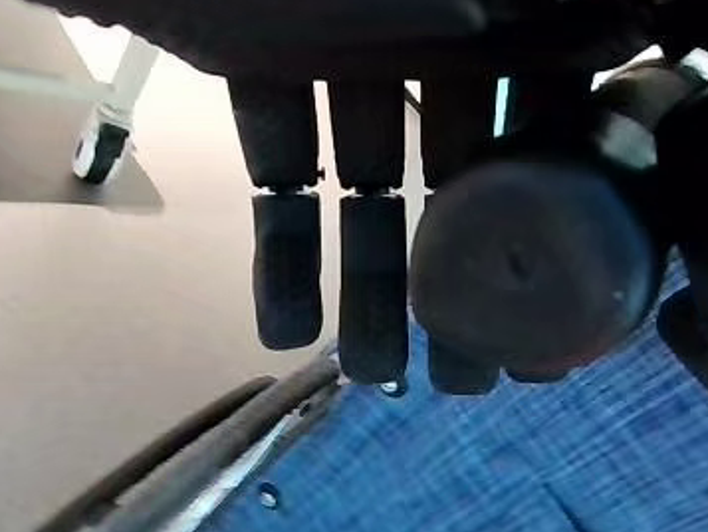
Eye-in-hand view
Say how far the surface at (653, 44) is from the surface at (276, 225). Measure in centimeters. The distance is about 8.5 centimeters.
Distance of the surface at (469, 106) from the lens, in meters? I'd say 0.086 meters.
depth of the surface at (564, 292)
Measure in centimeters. 6.3 centimeters.
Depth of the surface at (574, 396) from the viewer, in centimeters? Around 22.3 centimeters.
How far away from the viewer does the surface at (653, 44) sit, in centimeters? 6.6 centimeters from the camera.
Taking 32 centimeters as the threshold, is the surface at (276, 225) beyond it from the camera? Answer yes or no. No.
